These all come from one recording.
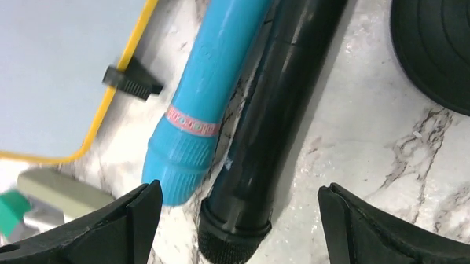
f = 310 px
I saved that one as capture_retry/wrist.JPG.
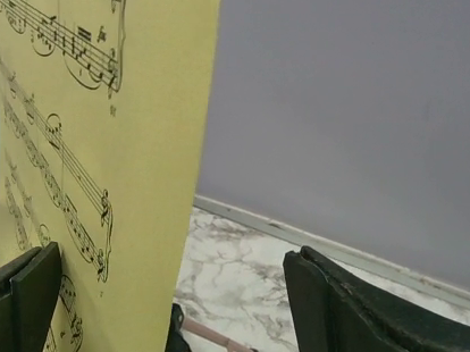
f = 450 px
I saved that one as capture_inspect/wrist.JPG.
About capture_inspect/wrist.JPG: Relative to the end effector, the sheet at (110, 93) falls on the left.
